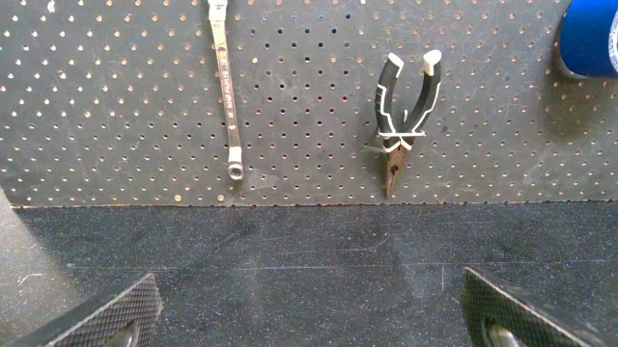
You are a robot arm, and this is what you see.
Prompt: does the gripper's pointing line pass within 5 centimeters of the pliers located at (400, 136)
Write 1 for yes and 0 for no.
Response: 0

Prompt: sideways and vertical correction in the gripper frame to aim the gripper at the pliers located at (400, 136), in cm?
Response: right: 8.1 and down: 2.9

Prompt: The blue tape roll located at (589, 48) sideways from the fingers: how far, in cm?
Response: right: 24.2

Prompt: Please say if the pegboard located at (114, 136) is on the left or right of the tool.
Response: left

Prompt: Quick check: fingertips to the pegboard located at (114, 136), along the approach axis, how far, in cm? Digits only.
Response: 24.0

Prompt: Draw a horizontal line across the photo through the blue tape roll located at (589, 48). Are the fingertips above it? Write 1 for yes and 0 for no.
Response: 0

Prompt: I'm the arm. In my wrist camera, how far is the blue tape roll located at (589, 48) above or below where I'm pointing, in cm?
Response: up: 5.1

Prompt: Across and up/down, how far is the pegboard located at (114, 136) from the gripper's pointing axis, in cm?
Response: left: 22.3 and down: 4.1

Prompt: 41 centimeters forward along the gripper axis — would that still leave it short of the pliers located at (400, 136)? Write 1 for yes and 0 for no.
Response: 0

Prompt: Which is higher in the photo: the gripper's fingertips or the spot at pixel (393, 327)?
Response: the gripper's fingertips

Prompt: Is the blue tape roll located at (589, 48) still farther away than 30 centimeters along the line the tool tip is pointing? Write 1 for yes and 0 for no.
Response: 0

